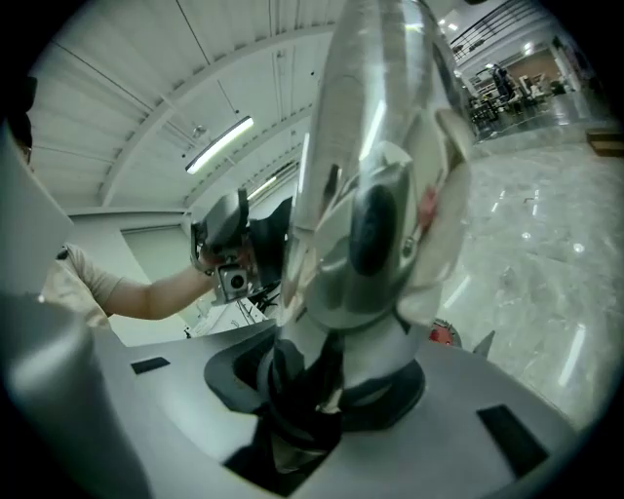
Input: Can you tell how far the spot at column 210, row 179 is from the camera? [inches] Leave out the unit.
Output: 97.2
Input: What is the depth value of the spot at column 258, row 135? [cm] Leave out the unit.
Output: 240.4
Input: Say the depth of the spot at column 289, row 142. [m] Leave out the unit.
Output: 3.414
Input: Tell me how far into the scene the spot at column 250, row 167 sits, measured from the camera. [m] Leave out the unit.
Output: 3.272
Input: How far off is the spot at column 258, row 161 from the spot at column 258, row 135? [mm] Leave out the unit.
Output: 936
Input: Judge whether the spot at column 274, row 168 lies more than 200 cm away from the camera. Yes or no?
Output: yes
